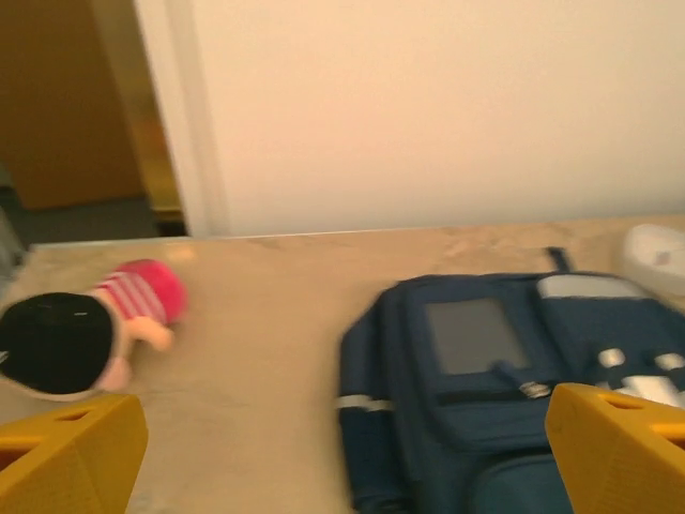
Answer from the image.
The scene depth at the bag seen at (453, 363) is 35.5 cm.
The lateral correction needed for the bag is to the right.
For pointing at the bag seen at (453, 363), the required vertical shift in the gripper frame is down.
